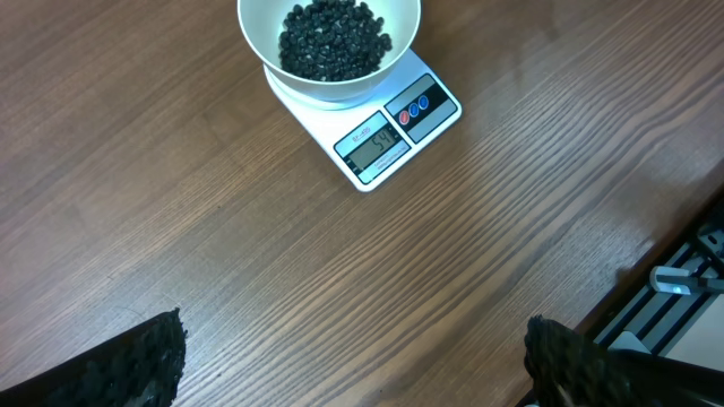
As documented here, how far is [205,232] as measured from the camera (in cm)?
38.6

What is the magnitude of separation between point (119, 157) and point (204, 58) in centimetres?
14.7

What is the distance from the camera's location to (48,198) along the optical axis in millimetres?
386

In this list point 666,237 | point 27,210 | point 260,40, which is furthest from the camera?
point 666,237

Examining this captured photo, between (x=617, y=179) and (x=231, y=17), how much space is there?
494 millimetres

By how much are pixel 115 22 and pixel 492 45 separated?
45.3cm

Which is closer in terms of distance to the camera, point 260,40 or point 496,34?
point 260,40

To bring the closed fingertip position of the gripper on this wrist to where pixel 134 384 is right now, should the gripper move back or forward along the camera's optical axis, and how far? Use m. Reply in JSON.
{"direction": "back", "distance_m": 0.018}

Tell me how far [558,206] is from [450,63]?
0.208 metres

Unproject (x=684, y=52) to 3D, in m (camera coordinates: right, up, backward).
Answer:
(0.406, 0.193, -0.459)

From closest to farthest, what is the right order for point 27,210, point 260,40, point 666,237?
point 260,40 < point 27,210 < point 666,237

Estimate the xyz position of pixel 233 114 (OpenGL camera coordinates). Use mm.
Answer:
(-147, 102, -414)

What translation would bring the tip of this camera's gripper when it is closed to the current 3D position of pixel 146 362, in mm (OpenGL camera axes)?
(-47, -1, 16)

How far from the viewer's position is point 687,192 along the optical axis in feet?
1.385

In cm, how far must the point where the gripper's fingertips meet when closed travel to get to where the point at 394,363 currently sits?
30.3

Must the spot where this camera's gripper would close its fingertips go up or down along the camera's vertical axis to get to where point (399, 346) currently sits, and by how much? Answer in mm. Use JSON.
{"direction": "down", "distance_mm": 110}

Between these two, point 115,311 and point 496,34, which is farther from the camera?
point 496,34

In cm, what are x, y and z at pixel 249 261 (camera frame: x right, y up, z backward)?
(-11.9, -5.9, -38.2)

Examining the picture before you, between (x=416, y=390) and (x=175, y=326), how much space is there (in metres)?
0.329

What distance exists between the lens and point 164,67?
1.384 ft

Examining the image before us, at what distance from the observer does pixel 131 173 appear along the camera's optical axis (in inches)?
15.57

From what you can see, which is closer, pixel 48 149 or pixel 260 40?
pixel 260 40

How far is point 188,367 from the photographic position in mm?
359

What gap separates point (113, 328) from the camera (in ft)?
1.191

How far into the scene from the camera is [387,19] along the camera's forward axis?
0.394 m

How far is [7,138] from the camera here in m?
0.397

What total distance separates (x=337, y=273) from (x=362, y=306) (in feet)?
0.142
